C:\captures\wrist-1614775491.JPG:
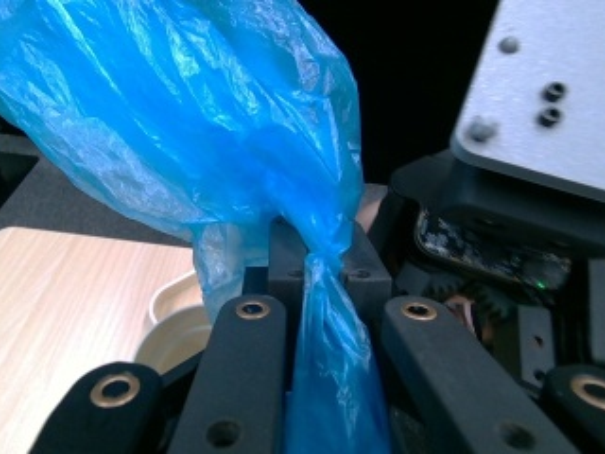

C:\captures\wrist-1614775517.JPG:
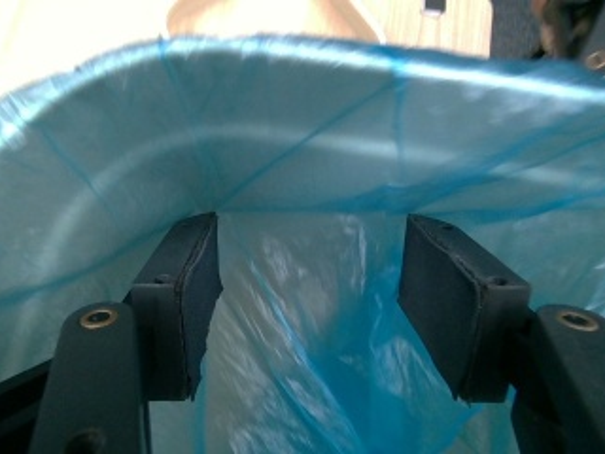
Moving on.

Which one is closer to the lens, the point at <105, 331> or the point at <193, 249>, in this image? The point at <105, 331>
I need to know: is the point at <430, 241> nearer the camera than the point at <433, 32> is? Yes
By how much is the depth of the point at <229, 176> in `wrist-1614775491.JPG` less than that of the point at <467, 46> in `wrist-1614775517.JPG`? 31.3 cm
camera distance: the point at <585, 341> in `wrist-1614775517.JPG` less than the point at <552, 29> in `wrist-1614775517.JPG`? Yes
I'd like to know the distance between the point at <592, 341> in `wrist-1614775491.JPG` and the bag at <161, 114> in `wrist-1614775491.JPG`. 13.9 cm
